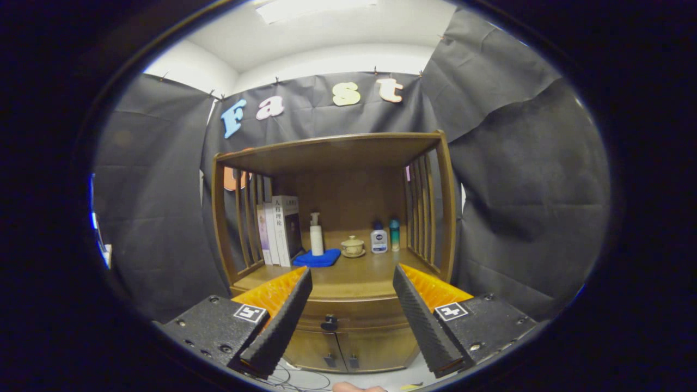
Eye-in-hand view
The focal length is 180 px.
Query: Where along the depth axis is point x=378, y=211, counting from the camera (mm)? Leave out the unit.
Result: 680
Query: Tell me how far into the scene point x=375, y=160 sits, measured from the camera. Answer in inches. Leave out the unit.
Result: 20.8
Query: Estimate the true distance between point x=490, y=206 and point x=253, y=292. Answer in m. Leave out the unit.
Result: 0.938
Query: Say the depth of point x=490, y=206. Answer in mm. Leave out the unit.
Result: 664
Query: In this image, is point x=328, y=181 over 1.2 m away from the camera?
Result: no
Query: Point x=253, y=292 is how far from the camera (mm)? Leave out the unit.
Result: 86
